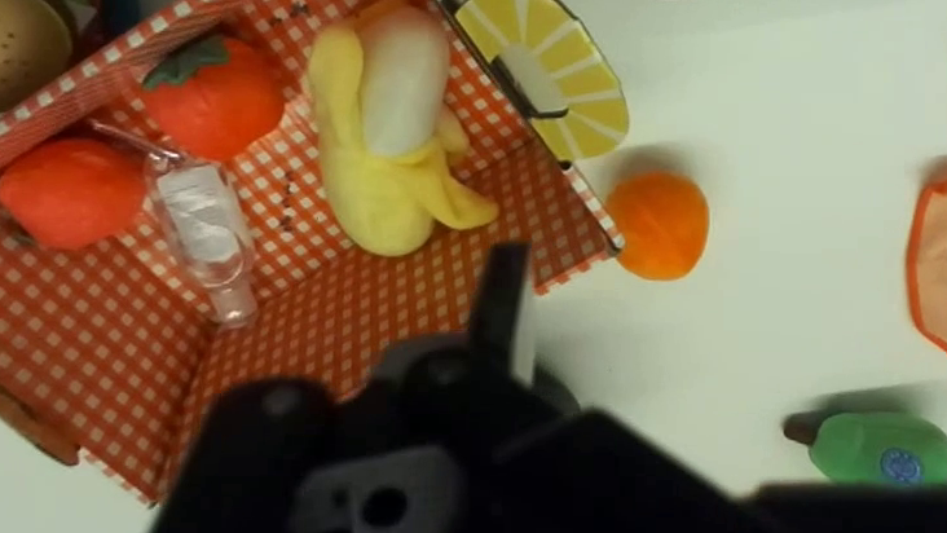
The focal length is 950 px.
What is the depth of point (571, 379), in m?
0.559
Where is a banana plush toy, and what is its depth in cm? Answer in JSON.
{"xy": [388, 167], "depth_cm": 40.1}
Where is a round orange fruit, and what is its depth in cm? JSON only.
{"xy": [659, 225], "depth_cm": 46.7}
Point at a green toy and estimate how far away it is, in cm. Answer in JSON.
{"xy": [881, 446], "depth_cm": 55.3}
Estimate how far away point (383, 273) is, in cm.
46.2
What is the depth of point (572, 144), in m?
0.365
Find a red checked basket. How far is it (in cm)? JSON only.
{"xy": [322, 337], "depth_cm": 45.2}
